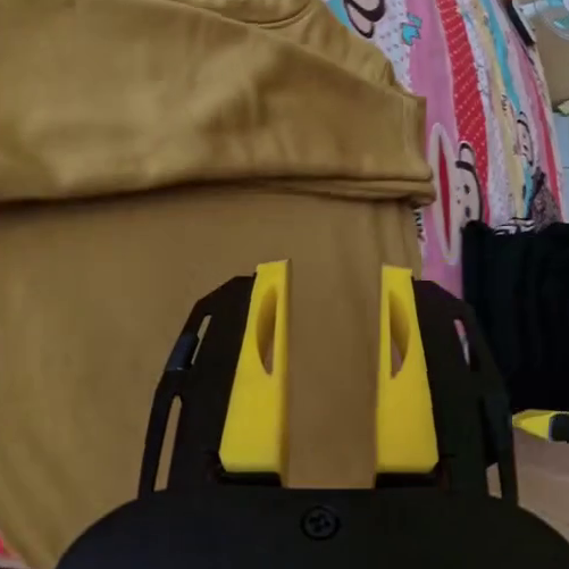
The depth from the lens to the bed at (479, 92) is 48 cm.
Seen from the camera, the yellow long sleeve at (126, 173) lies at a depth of 17 cm.
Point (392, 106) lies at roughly 30 cm from the camera.
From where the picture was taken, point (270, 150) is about 22 cm away.
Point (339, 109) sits 26 cm from the camera.
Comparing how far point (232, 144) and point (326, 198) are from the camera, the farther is point (326, 198).
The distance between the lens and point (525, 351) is 34 cm.
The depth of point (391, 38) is 35 cm.
